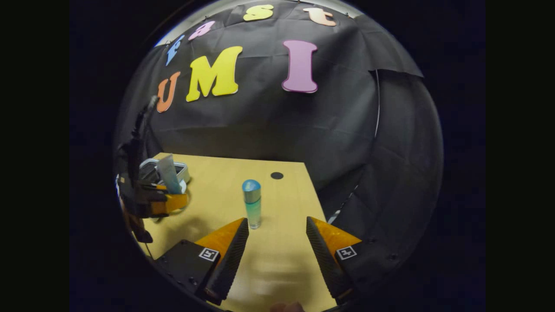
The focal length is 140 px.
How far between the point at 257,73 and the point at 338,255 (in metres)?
0.746

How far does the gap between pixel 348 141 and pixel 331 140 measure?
0.102 m

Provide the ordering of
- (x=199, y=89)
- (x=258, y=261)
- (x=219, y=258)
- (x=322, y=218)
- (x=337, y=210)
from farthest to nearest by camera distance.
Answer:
(x=337, y=210) > (x=199, y=89) > (x=322, y=218) > (x=258, y=261) > (x=219, y=258)

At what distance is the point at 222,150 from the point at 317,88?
0.618 m

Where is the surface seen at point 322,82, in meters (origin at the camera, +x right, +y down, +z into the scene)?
(0.223, -0.473, 0.536)

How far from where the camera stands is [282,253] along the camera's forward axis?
29.7 cm

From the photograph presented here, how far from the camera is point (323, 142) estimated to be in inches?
27.36

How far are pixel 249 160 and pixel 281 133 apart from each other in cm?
23.4

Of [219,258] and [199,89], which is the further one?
[199,89]

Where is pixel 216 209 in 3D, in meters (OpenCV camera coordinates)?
(-0.198, 0.154, 0.428)

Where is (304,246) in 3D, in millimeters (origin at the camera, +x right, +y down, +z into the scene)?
(75, 232, 317)

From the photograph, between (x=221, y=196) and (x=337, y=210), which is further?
(x=337, y=210)

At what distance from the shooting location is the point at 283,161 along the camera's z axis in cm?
76.5

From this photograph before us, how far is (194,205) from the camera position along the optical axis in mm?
430

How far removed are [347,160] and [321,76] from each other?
54.0 centimetres

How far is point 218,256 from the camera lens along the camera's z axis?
70 mm

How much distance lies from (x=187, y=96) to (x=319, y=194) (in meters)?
1.058

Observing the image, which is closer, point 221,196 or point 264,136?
point 221,196

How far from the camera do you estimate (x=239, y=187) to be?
0.547 meters

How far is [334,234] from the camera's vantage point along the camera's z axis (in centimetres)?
10.4

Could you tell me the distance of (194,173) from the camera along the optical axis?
0.615 meters

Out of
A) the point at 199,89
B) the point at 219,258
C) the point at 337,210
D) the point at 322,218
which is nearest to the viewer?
the point at 219,258

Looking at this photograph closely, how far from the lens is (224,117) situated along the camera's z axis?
2.119 feet
